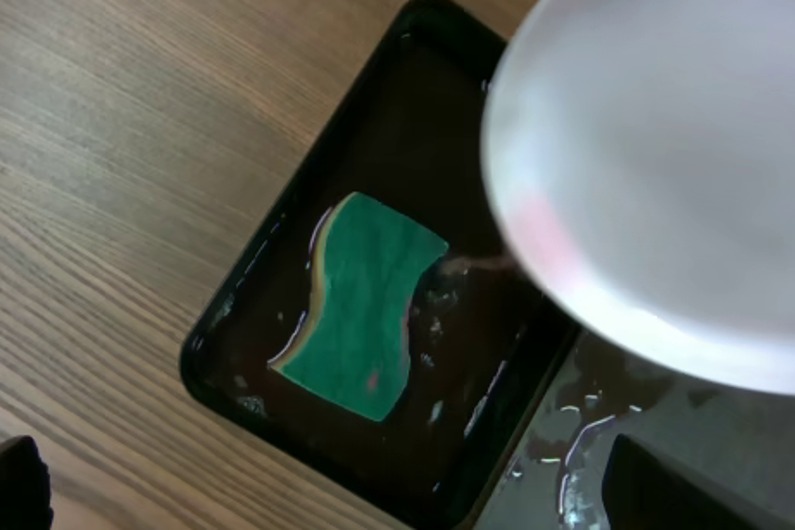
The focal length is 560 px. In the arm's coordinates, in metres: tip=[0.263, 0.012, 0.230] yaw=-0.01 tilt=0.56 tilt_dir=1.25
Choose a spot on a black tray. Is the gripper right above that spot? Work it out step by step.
Black tray: at (226, 327)
Where the gripper would land: (248, 353)
Error right in the picture: about -0.013 m
Error up in the picture: about 0.015 m
Picture right, in the arm's axes = (cos(yaw), sin(yaw)) = (cos(-0.01), sin(-0.01)) = (1.000, -0.010)
Picture up, in the arm's axes = (-sin(yaw), cos(yaw)) = (0.010, 1.000)
Move = error right * picture right + error up * picture up = -0.013 * (1.000, -0.010) + 0.015 * (0.010, 1.000) = (-0.013, 0.015) m
Target = tip + move = (0.263, 0.012) + (-0.013, 0.015) = (0.250, 0.027) m
Distance to move = sqrt((-0.013)^2 + 0.015^2) = 0.01985 m
Lined up (within 0.02 m)? 0.01985 < 0.02, so yes
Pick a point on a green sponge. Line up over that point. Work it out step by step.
Green sponge: at (361, 304)
Where the gripper would land: (248, 353)
Error right in the picture: about 0.067 m
Error up in the picture: about 0.029 m
Picture right, in the arm's axes = (cos(yaw), sin(yaw)) = (cos(-0.01), sin(-0.01)) = (1.000, -0.010)
Picture up, in the arm's axes = (-sin(yaw), cos(yaw)) = (0.010, 1.000)
Move = error right * picture right + error up * picture up = 0.067 * (1.000, -0.010) + 0.029 * (0.010, 1.000) = (0.067, 0.028) m
Target = tip + move = (0.263, 0.012) + (0.067, 0.028) = (0.330, 0.040) m
Distance to move = sqrt(0.067^2 + 0.028^2) = 0.073 m
Lined up before moving (within 0.02 m)? 0.073 >= 0.02, so no
